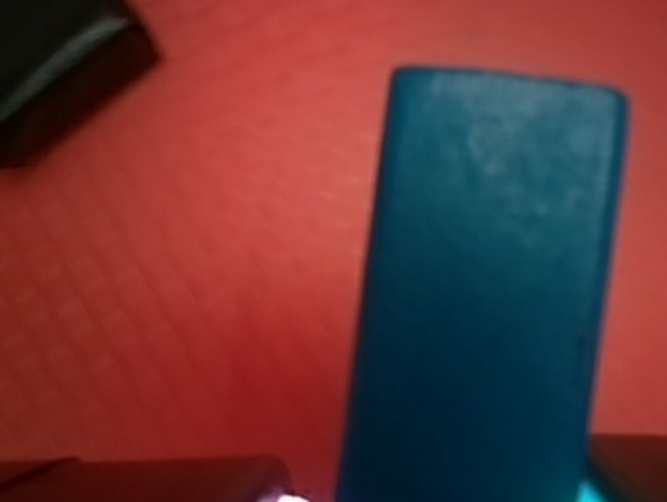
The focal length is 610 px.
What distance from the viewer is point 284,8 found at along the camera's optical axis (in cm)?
16.4

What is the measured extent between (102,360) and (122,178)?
48 mm

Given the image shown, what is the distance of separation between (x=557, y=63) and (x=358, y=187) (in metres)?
0.065

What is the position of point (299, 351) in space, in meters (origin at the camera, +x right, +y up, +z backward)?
(-0.009, -0.027, -0.163)

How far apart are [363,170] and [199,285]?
0.053 meters

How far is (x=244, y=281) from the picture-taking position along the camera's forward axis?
0.163m

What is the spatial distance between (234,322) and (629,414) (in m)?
0.113

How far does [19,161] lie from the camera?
0.155m

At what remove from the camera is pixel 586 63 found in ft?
0.539

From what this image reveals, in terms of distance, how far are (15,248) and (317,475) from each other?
98mm

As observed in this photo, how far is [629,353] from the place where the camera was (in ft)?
0.535

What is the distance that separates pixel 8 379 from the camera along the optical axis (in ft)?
0.531

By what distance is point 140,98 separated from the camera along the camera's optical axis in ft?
0.537

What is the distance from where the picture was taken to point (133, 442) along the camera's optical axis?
16.2cm

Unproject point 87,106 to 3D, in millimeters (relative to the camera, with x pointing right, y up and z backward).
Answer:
(-62, 36, -159)

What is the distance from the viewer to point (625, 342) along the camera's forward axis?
0.163 m

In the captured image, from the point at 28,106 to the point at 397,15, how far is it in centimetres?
9.4

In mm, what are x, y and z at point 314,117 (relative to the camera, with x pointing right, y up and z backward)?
(-5, 35, -164)
